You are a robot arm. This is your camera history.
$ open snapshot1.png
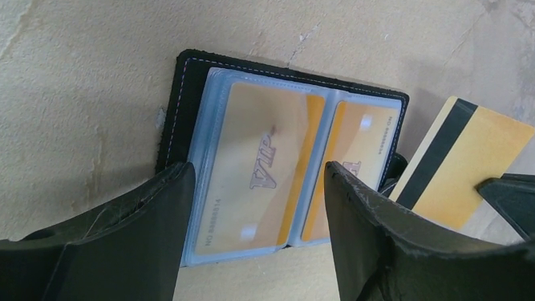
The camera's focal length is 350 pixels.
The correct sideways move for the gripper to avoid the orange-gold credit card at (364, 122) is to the left.
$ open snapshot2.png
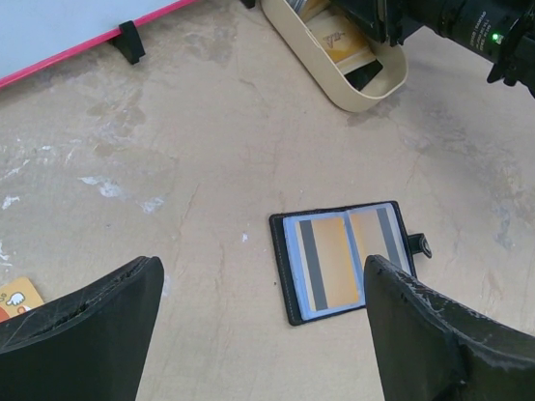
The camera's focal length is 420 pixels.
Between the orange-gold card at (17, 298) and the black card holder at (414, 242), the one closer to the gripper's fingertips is the orange-gold card.
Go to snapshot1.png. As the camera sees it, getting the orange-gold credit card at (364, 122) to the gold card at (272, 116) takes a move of 5.4 cm left, 0.4 cm up and 3.5 cm back.
